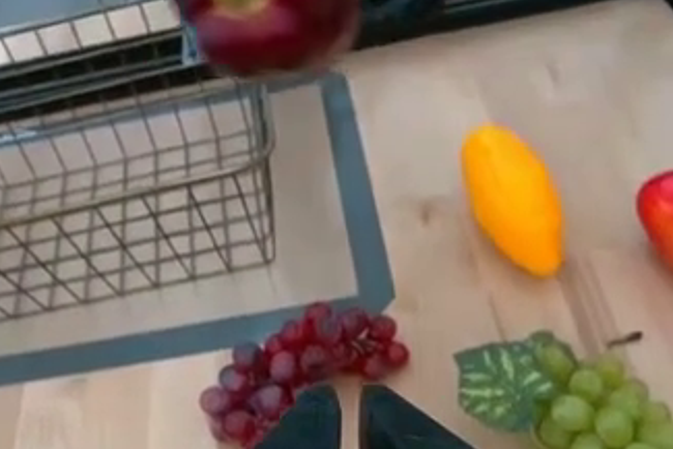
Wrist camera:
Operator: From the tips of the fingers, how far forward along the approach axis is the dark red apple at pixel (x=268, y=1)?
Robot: 154mm
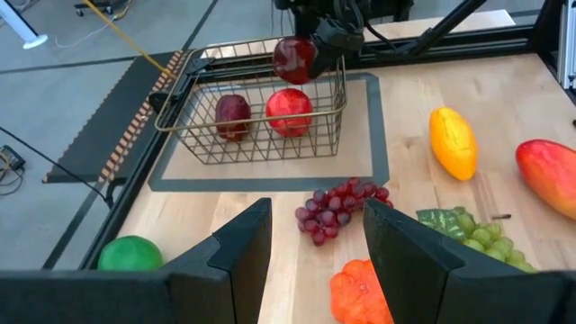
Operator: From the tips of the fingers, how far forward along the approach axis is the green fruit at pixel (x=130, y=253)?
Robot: 212mm
